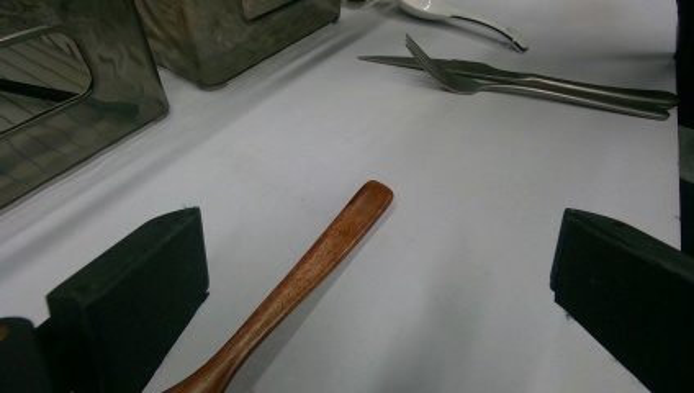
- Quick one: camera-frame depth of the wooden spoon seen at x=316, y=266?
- About 14.3cm from the camera.
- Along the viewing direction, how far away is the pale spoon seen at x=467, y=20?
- Looks like 30.5cm.
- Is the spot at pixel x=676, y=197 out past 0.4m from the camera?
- No.
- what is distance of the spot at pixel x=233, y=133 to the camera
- The camera is 19.9cm from the spot at pixel x=233, y=133.
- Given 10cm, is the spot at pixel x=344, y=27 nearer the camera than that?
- No.
